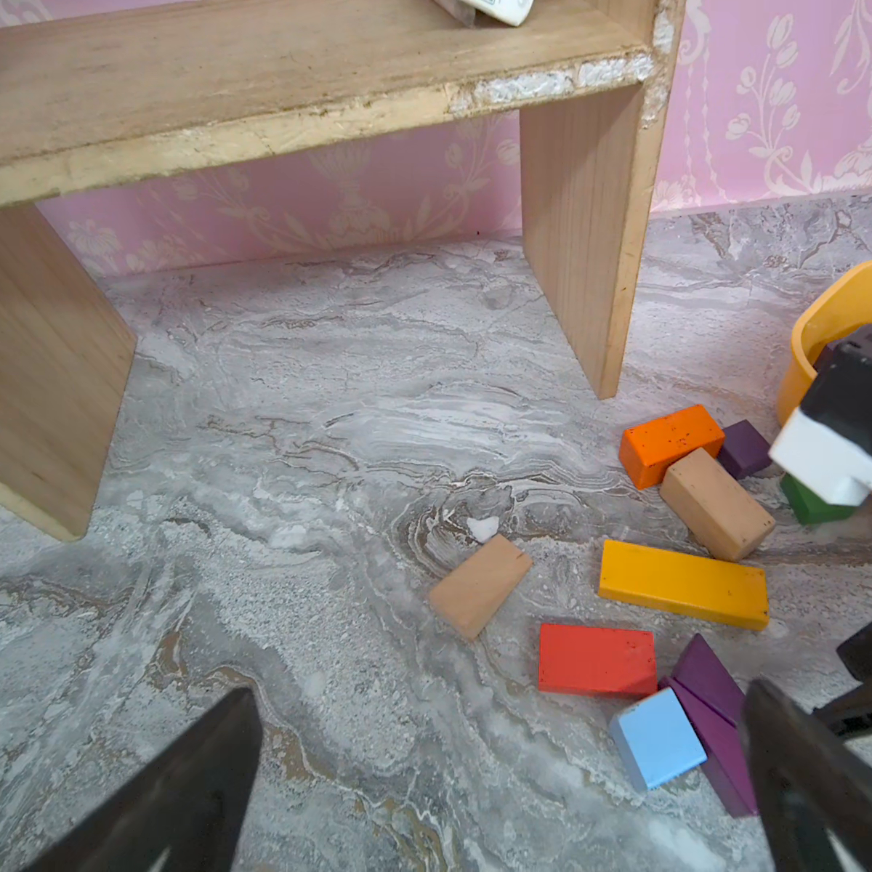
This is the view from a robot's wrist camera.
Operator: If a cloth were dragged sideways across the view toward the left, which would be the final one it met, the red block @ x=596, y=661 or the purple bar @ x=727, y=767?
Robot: the red block
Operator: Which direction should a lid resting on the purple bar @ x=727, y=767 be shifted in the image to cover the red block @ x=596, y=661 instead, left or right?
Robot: left
